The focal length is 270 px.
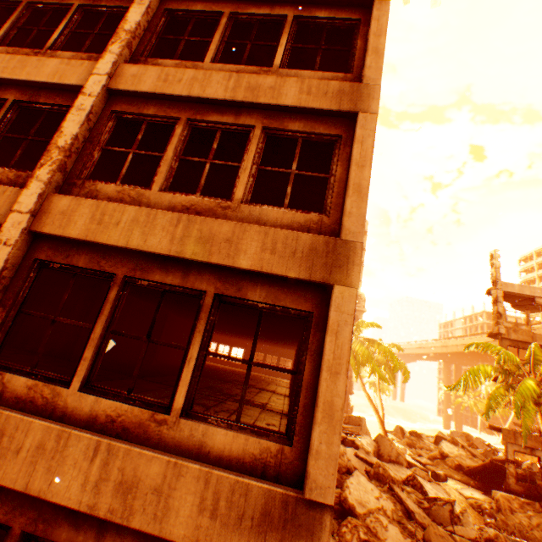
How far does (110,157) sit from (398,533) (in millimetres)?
14311

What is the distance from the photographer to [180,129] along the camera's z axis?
4777 millimetres

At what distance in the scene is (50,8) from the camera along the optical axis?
21.0ft

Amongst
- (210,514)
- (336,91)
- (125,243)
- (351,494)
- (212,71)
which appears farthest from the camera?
(351,494)

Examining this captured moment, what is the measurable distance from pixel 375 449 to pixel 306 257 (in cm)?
1658

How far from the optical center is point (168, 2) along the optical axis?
6.06m

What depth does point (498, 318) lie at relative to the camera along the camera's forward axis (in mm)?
17938

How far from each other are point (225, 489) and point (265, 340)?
57.6ft

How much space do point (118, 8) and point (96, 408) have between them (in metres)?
8.25

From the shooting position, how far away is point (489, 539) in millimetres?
8766

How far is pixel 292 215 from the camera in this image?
406cm

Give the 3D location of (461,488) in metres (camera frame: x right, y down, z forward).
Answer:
(11.26, 12.81, 15.98)

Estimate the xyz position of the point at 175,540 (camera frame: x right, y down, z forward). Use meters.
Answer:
(-0.97, 2.75, 2.76)

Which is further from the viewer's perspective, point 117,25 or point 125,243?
point 117,25

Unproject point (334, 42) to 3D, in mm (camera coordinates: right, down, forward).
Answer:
(1505, -5445, 6465)

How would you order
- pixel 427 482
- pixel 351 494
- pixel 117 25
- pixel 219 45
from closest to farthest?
pixel 219 45
pixel 117 25
pixel 351 494
pixel 427 482

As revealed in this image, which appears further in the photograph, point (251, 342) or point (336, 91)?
point (251, 342)

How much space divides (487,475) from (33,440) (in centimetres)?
2513

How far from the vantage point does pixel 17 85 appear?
17.8 ft

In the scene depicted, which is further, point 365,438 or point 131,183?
point 365,438

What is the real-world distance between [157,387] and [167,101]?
6.84 meters

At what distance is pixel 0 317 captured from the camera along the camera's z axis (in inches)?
151

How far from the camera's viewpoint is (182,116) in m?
4.88
